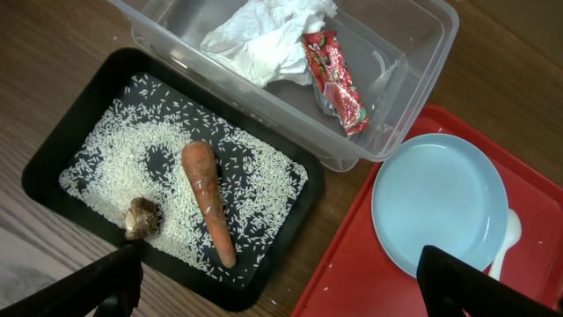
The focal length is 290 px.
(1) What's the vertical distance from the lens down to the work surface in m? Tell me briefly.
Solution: The lens's height over the work surface is 0.350 meters.
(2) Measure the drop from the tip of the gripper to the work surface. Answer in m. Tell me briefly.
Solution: The fingertips are 0.253 meters off the work surface.
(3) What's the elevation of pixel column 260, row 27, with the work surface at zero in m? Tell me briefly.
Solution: Relative to the work surface, the height of pixel column 260, row 27 is 0.028 meters.
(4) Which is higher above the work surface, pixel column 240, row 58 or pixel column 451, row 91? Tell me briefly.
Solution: Of pixel column 240, row 58 and pixel column 451, row 91, pixel column 240, row 58 is higher.
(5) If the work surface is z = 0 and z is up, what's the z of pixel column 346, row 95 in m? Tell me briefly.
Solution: Measured up from the work surface, pixel column 346, row 95 is at 0.018 meters.
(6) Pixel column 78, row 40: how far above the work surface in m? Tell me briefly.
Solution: Pixel column 78, row 40 is 0.000 meters above the work surface.
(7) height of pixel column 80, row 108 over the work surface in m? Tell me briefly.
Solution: Pixel column 80, row 108 is 0.032 meters above the work surface.
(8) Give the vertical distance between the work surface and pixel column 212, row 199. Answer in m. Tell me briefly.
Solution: Pixel column 212, row 199 is 0.029 meters above the work surface.
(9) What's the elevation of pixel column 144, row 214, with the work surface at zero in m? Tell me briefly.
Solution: Pixel column 144, row 214 is 0.035 meters above the work surface.
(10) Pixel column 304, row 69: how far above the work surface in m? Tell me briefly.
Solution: Relative to the work surface, the height of pixel column 304, row 69 is 0.029 meters.
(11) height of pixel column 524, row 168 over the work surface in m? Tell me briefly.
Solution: Measured up from the work surface, pixel column 524, row 168 is at 0.015 meters.
